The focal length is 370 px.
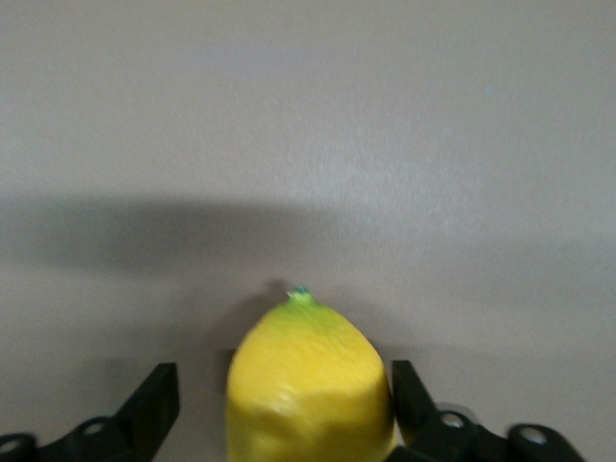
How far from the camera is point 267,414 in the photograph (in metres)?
0.12

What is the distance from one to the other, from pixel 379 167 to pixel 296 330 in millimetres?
76

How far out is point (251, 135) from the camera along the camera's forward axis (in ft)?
0.51

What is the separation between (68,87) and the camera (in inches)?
5.82

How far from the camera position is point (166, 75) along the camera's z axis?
0.494 feet

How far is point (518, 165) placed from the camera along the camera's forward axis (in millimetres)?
163

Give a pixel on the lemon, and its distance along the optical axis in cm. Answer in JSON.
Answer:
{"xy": [308, 386], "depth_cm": 11.8}

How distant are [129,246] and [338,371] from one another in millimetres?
98

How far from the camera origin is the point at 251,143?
15.4 cm

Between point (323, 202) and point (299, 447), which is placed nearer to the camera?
point (299, 447)

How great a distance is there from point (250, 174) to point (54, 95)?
84mm

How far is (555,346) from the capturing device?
0.17m

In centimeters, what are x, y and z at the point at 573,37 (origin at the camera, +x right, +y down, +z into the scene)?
(11.5, -8.6, 16.2)

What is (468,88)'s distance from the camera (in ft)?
0.52

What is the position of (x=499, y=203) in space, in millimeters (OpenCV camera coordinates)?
(83, -13, 163)

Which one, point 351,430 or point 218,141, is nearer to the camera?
point 351,430

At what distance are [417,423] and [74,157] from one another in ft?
0.53

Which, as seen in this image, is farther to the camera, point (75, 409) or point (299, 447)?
point (75, 409)
